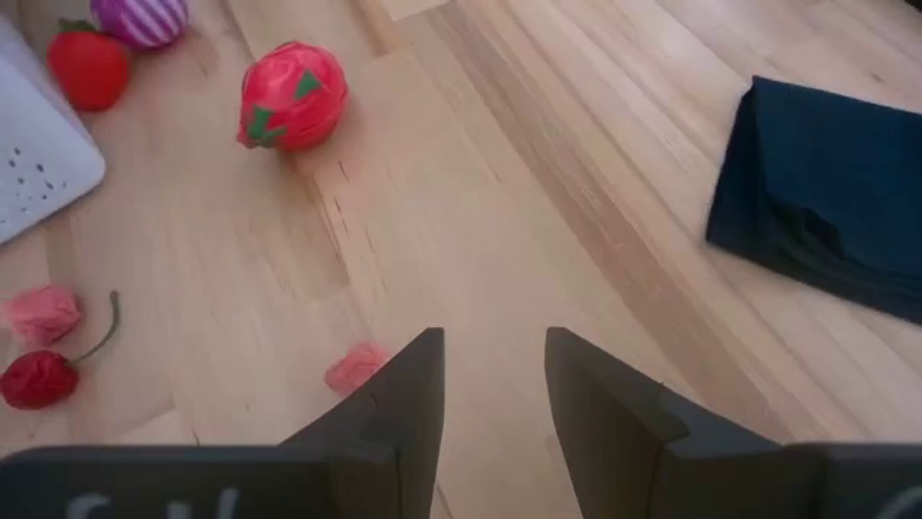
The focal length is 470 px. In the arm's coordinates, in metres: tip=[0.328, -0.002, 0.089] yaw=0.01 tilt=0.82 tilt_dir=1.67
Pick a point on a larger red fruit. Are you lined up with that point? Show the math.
Larger red fruit: at (293, 94)
Going straight down, the gripper lands at: (505, 410)
Offset right in the image ≈ -0.099 m
Offset up in the image ≈ 0.144 m
Image right, in the arm's axes = (cos(yaw), sin(yaw)) = (cos(0.01), sin(0.01)) = (1.000, 0.010)
Image up, in the arm's axes = (-sin(yaw), cos(yaw)) = (-0.010, 1.000)
Move = offset right × image right + offset up × image up = -0.099 × (1.000, 0.010) + 0.144 × (-0.010, 1.000) = (-0.100, 0.143) m
New position = tip + move = (0.328, -0.002) + (-0.100, 0.143) = (0.228, 0.141) m
Distance to move = √((-0.100)² + 0.143²) = 0.174 m
Lined up (within 0.02 m)? 0.174 ≥ 0.02, so no
